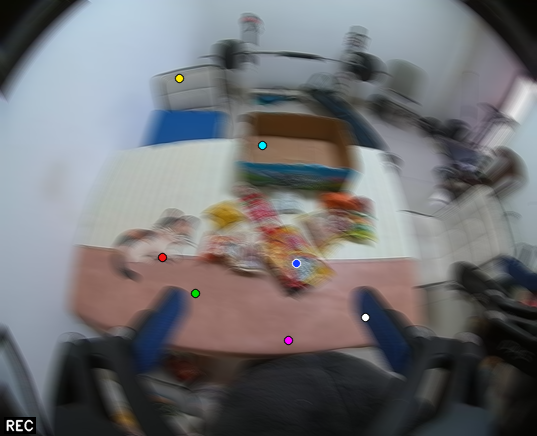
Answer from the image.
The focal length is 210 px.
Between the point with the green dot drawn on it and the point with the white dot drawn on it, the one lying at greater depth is the point with the green dot drawn on it.
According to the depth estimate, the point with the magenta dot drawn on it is 0.42 m from the camera.
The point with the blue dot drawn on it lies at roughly 0.47 m from the camera.
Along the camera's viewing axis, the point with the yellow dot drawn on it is 0.88 m out.
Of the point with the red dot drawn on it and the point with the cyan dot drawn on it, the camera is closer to the point with the red dot drawn on it.
